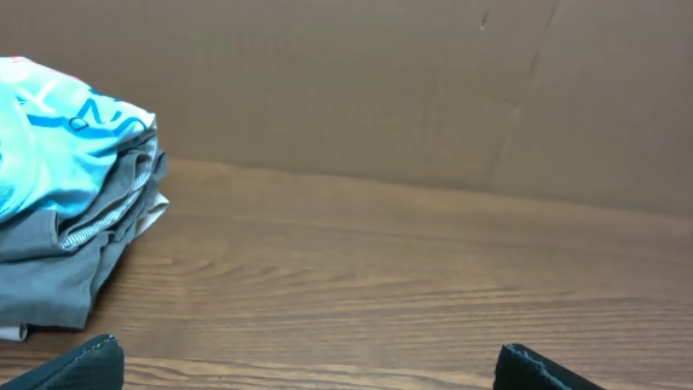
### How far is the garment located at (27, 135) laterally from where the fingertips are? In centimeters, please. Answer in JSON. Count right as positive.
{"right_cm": -20.9}

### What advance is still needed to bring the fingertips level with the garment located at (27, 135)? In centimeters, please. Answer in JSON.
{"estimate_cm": 21.2}

